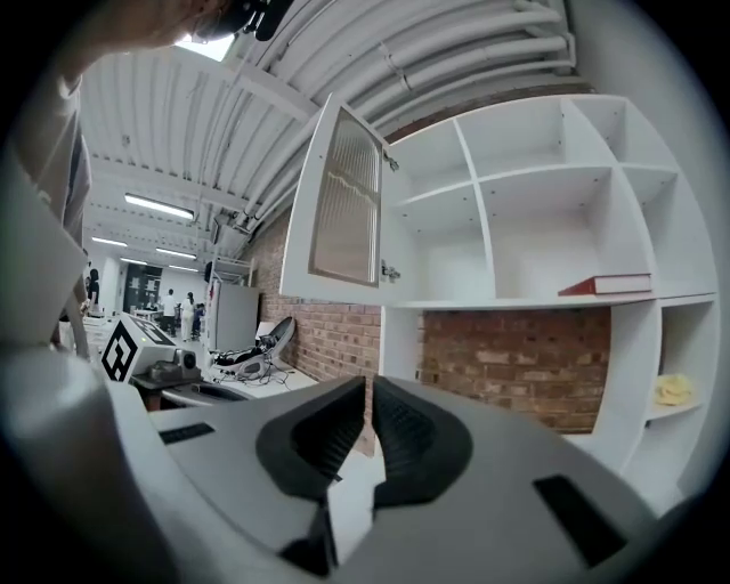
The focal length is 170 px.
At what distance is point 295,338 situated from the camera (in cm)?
139.4

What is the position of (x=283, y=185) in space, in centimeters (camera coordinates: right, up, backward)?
(-88.5, 110.7, -151.3)

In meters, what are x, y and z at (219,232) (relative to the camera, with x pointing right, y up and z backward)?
(-2.906, 1.171, -2.640)

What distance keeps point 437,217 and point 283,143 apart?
1891 millimetres

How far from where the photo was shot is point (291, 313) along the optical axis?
149.2 centimetres

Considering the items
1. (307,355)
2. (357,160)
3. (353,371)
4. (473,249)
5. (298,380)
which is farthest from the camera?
(307,355)

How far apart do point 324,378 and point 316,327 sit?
0.361 metres

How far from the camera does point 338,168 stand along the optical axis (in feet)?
1.222

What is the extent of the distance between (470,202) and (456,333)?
0.476m

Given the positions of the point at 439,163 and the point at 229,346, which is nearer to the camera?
the point at 439,163

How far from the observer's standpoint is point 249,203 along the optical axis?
1.789 m

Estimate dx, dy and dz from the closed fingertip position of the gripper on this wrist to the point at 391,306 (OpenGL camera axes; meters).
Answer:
(0.070, 0.014, -0.367)

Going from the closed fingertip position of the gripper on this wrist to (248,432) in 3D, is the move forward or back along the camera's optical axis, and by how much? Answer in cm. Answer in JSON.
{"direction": "back", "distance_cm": 6.9}

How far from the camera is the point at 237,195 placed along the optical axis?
211.5 cm

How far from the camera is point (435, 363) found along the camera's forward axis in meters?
0.668

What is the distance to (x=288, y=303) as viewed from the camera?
5.102 feet

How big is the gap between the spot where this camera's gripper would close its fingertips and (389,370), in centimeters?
44.0

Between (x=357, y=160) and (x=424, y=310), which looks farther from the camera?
(x=424, y=310)

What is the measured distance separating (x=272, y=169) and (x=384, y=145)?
1.376 metres

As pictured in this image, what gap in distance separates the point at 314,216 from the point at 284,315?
1.495 m

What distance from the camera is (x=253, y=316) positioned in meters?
1.959

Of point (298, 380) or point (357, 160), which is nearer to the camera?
point (357, 160)

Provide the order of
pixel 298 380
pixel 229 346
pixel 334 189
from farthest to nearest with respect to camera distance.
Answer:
pixel 229 346 → pixel 298 380 → pixel 334 189

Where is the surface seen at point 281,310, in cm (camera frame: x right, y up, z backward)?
(-89.2, -19.0, -163.8)

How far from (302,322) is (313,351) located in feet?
0.891

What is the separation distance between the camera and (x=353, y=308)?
1.007m

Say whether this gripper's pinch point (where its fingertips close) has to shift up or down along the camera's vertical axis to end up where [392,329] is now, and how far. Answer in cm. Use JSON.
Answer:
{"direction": "down", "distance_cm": 6.1}
